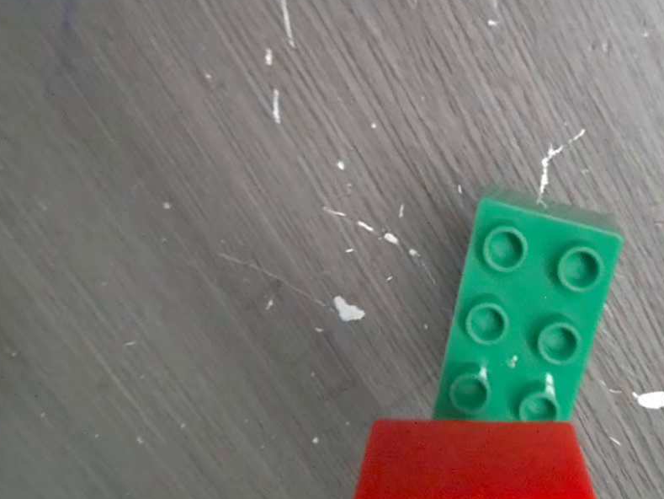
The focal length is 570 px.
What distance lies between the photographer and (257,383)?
0.696ft

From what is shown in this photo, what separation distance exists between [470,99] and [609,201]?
0.052 metres

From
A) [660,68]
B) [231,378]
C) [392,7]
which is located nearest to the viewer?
[660,68]

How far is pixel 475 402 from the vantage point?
0.123 metres

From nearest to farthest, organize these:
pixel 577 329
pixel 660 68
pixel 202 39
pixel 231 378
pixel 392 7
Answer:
pixel 577 329
pixel 660 68
pixel 392 7
pixel 202 39
pixel 231 378

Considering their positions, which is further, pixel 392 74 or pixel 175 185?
pixel 175 185

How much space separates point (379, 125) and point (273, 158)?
3.6 centimetres

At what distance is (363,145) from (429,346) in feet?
0.216

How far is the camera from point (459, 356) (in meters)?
0.123

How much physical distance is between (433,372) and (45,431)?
155 mm

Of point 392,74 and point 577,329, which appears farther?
point 392,74

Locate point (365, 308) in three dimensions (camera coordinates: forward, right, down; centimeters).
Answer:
(19.3, 1.3, 1.9)

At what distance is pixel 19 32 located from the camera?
20.9cm

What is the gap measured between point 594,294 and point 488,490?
60 millimetres

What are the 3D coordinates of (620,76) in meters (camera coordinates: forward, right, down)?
(0.152, 0.084, -0.048)

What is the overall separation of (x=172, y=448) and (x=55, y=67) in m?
0.129

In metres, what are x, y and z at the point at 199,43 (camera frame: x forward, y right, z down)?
(0.191, -0.038, -0.059)

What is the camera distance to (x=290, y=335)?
203 millimetres

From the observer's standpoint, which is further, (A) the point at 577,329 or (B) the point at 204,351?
(B) the point at 204,351

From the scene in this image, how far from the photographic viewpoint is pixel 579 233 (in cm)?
11.1

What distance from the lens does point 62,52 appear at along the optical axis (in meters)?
0.206

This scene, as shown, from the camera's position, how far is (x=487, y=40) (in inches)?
6.41

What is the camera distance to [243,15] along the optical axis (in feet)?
0.605
